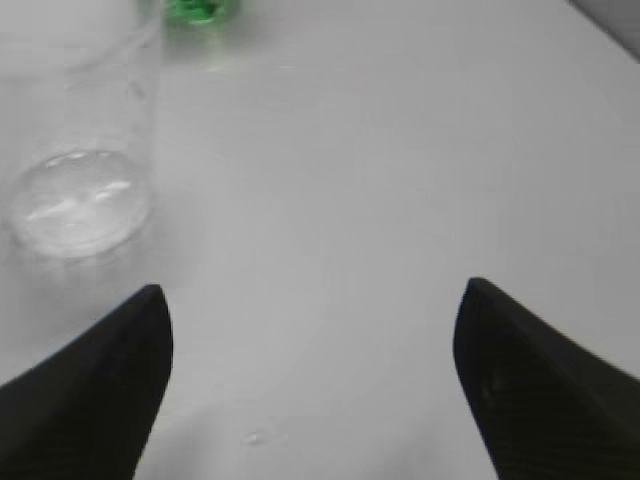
The z-distance from the camera to the point at x=371, y=79 is 27.9 centimetres.
The point at x=524, y=58 has a depth from the camera of 31.3 centimetres.
The point at x=288, y=138 appears at a camera distance of 24.5 centimetres.
A string stretched from the point at x=517, y=465 to the point at x=288, y=138 would measure 18.2 centimetres.
The point at x=554, y=298 lies at roughly 21.7 centimetres from the camera.
Measured from the camera, the point at x=102, y=182 is 21.4 centimetres away.
The point at x=517, y=465 lies at roughly 9.5 centimetres from the camera.
